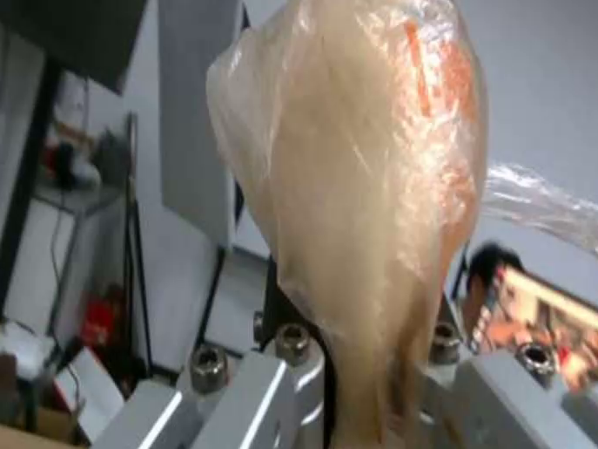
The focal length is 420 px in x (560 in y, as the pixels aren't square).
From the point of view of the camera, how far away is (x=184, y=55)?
63.08 inches

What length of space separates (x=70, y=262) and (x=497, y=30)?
272.7 centimetres

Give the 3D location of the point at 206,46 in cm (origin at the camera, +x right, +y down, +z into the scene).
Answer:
(-32.2, -46.8, 150.7)

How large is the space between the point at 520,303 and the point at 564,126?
2.267 meters

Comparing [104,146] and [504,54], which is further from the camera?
[504,54]

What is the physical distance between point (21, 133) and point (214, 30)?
64.3cm

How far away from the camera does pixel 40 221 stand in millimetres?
1562

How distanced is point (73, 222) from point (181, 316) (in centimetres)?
129.9

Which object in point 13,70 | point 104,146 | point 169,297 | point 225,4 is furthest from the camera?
point 169,297

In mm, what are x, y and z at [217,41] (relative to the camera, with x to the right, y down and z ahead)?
(-277, -468, 1463)

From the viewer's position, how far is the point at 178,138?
5.636 ft

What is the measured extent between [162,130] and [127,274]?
112.4 centimetres

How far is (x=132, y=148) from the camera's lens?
2.595m

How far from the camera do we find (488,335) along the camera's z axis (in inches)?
47.78

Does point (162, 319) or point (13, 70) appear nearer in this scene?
point (13, 70)

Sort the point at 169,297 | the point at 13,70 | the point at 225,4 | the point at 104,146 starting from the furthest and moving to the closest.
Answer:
the point at 169,297, the point at 104,146, the point at 225,4, the point at 13,70

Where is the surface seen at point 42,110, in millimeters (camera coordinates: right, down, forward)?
(-708, -236, 1184)

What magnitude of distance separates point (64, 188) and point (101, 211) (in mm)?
333

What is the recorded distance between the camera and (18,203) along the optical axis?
121.2 cm

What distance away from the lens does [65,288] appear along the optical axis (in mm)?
1782

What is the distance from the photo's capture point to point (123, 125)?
104.29 inches

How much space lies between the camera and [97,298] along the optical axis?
261.8 centimetres

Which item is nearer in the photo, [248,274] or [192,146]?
[192,146]
